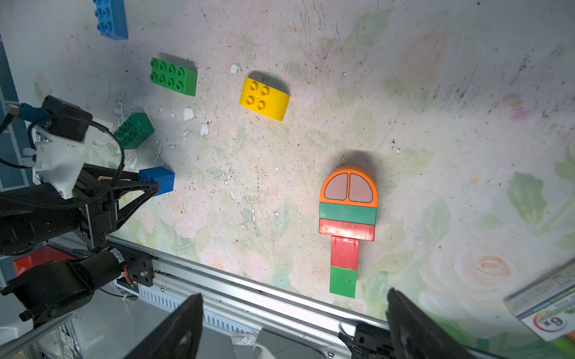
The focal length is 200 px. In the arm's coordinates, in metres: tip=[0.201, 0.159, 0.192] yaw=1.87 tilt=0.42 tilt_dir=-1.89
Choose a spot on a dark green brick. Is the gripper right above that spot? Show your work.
Dark green brick: pixel (342, 275)
Spot straight below the gripper: (336, 203)
Gap right in the image ≈ 0.012 m
Gap up in the image ≈ -0.087 m
Image right, in the arm's axes = (cos(yaw), sin(yaw)) = (cos(1.87), sin(1.87)) = (-0.295, 0.956)
Image up, in the arm's axes = (-sin(yaw), cos(yaw)) = (-0.956, -0.295)
Move = gap right × image right + gap up × image up = 0.012 × (-0.295, 0.956) + (-0.087) × (-0.956, -0.295) = (0.080, 0.037) m
New position = tip + move = (0.201, 0.159) + (0.080, 0.037) = (0.281, 0.196) m
Length of the move = √(0.080² + 0.037²) = 0.088 m
Lined up (within 0.02 m)? 0.088 ≥ 0.02, so no
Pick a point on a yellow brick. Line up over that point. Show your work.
Yellow brick: pixel (262, 99)
Spot straight below the gripper: (336, 203)
Gap right in the image ≈ -0.096 m
Gap up in the image ≈ 0.111 m
Image right, in the arm's axes = (cos(yaw), sin(yaw)) = (cos(1.87), sin(1.87)) = (-0.295, 0.956)
Image up, in the arm's axes = (-sin(yaw), cos(yaw)) = (-0.956, -0.295)
Move = gap right × image right + gap up × image up = -0.096 × (-0.295, 0.956) + 0.111 × (-0.956, -0.295) = (-0.078, -0.125) m
New position = tip + move = (0.201, 0.159) + (-0.078, -0.125) = (0.123, 0.034) m
Length of the move = √((-0.078)² + (-0.125)²) = 0.147 m
Lined up to begin with (within 0.02 m)? 0.147 ≥ 0.02, so no
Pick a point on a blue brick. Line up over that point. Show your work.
Blue brick: pixel (110, 14)
Spot straight below the gripper: (336, 203)
Gap right in the image ≈ -0.338 m
Gap up in the image ≈ 0.232 m
Image right, in the arm's axes = (cos(yaw), sin(yaw)) = (cos(1.87), sin(1.87)) = (-0.295, 0.956)
Image up, in the arm's axes = (-sin(yaw), cos(yaw)) = (-0.956, -0.295)
Move = gap right × image right + gap up × image up = -0.338 × (-0.295, 0.956) + 0.232 × (-0.956, -0.295) = (-0.122, -0.392) m
New position = tip + move = (0.201, 0.159) + (-0.122, -0.392) = (0.079, -0.233) m
Length of the move = √((-0.122)² + (-0.392)²) = 0.411 m
Lined up to begin with (within 0.02 m)? 0.411 ≥ 0.02, so no
